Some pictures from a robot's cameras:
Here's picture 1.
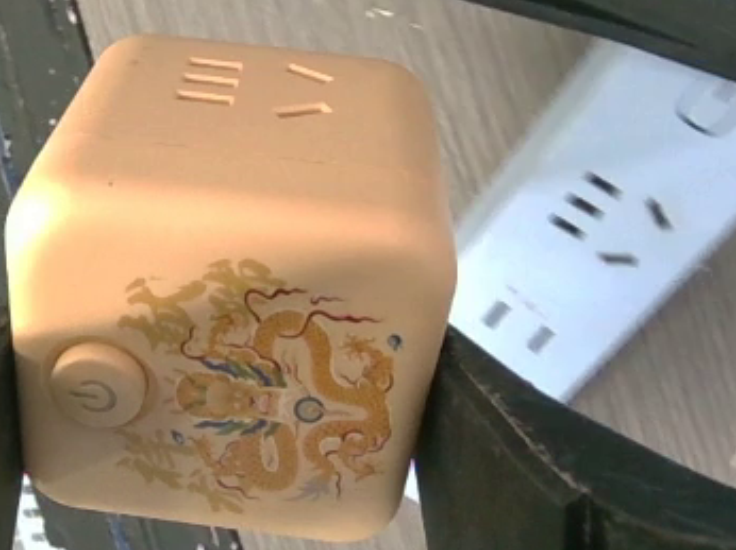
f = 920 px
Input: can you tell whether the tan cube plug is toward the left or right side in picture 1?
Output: left
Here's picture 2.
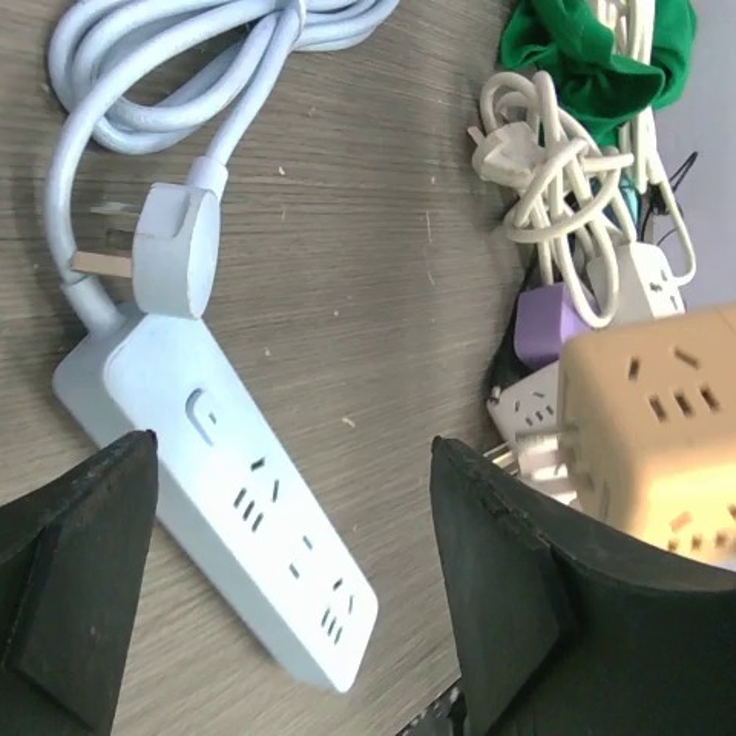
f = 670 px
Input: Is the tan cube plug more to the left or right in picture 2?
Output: right
